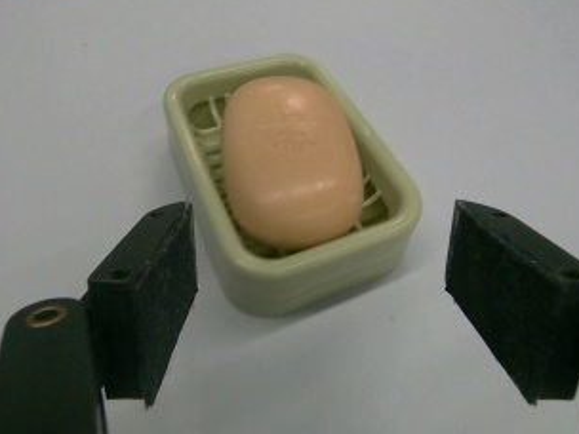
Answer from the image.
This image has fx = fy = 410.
> Guess how far the soap bar is from the lens. In millimeters, please. Use a full sentence.
Along the camera's viewing axis, the soap bar is 160 mm out.
> Tell me how wide the soap bar is. In millimeters, please. Use a full sentence.
A grasp on the soap bar requires a jaw opening of about 54 mm.
> Depth estimate for the green soap dish, please. In millimeters, please. Use a full sentence.
Along the camera's viewing axis, the green soap dish is 147 mm out.
